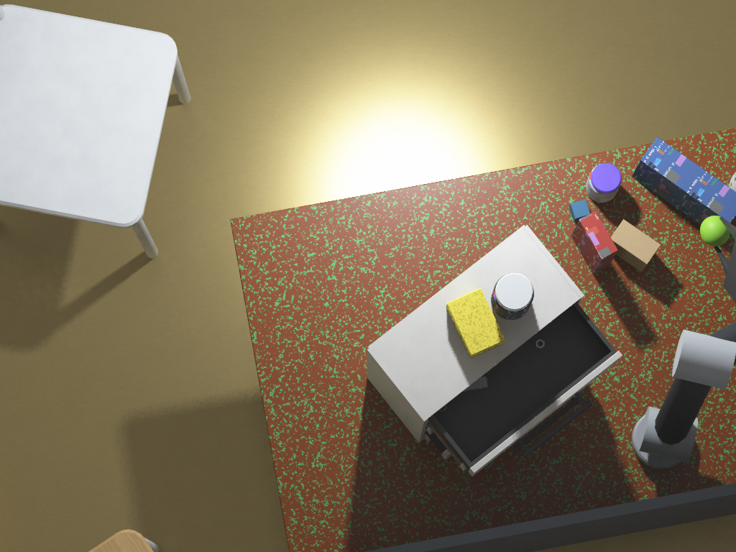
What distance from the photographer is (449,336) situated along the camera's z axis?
168.54 inches

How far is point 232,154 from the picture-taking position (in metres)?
5.42

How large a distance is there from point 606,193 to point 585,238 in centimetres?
12.5

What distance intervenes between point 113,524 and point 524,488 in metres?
1.11

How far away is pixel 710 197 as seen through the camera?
15.069ft

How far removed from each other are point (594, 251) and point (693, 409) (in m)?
0.41

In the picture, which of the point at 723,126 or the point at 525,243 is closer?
the point at 525,243

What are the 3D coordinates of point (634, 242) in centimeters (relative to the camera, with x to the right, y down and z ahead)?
(54.1, -6.8, 464.0)

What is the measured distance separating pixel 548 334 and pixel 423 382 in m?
0.27

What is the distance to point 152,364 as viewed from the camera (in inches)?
209.94

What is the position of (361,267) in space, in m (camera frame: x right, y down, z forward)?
(-0.014, -0.017, 4.727)

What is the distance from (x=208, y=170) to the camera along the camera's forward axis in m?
5.41

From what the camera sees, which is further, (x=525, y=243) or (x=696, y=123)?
(x=696, y=123)

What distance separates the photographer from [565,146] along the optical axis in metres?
5.42

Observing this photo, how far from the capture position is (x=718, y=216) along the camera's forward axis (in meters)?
4.54

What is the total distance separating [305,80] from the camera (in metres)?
5.45

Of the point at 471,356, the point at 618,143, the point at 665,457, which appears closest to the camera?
the point at 471,356
